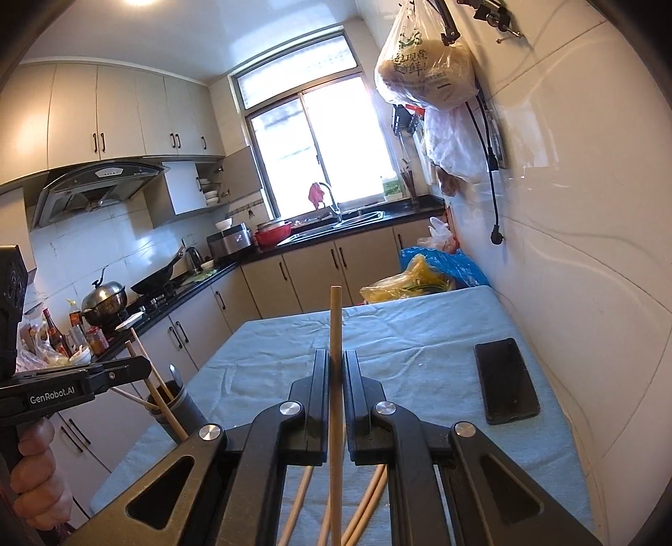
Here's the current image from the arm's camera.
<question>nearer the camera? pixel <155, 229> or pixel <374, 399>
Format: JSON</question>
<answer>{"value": "pixel <374, 399>"}</answer>
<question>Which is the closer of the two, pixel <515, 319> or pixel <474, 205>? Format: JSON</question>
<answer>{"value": "pixel <515, 319>"}</answer>
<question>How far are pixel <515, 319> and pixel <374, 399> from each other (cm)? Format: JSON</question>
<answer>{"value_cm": 71.9}</answer>
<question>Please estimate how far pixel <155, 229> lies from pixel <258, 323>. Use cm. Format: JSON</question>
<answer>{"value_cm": 155.5}</answer>
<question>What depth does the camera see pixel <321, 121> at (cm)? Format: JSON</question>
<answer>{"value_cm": 184.0}</answer>
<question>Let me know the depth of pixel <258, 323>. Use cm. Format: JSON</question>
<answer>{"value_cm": 74.7}</answer>
